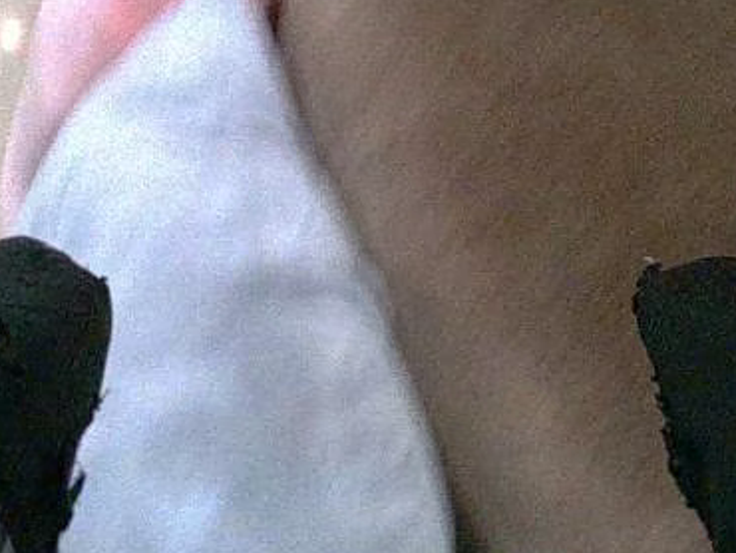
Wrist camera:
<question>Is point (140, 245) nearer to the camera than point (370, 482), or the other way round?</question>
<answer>Point (370, 482).</answer>
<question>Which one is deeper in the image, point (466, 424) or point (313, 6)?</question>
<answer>Point (313, 6).</answer>
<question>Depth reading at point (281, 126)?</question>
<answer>10.5 inches.</answer>
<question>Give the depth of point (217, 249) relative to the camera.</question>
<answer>9.4 inches.</answer>
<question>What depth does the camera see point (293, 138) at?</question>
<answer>10.3 inches.</answer>
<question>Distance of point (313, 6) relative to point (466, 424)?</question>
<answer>6.2 inches.</answer>
